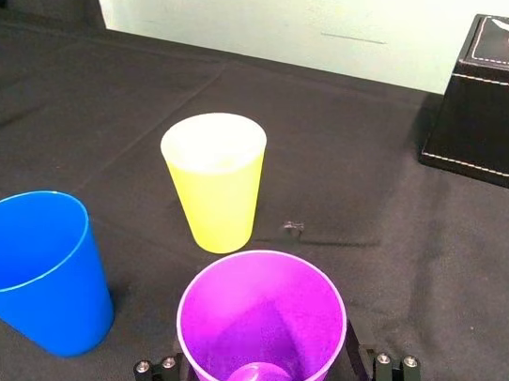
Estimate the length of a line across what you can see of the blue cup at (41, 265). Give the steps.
True size: about 6.3 cm
Edges: (4, 321), (82, 204)
Size in the image = sqrt((82 - 4)^2 + (321 - 204)^2) = 141 px
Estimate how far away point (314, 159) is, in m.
0.345
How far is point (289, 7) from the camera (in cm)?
70.6
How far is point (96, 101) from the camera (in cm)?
43.3
